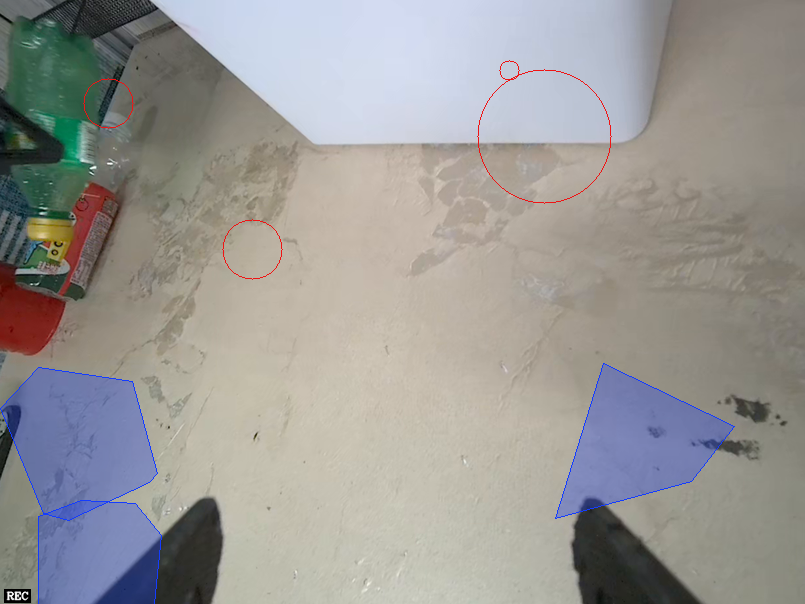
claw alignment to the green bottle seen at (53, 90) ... 29.1 cm left and 5.6 cm up
